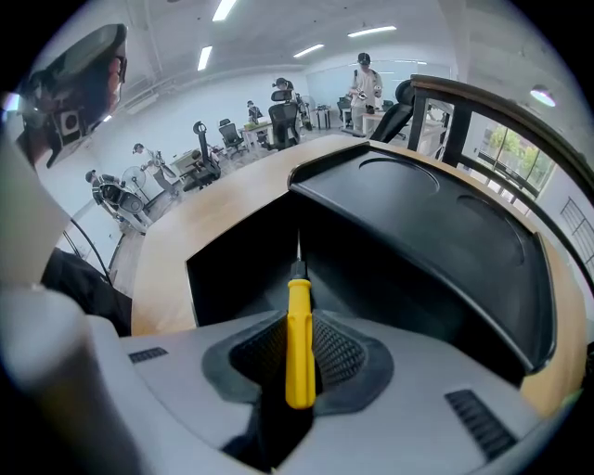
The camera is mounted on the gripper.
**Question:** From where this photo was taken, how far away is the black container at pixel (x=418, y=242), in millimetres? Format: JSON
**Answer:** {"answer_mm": 71}

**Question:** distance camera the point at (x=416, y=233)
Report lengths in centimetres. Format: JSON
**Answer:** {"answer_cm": 7.5}

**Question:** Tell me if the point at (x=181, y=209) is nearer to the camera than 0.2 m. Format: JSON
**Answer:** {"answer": false}

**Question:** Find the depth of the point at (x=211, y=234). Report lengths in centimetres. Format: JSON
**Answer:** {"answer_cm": 22.1}

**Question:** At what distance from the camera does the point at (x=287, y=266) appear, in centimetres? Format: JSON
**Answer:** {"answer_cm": 15.2}

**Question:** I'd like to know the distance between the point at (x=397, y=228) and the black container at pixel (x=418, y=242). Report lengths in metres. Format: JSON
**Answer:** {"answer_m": 0.016}

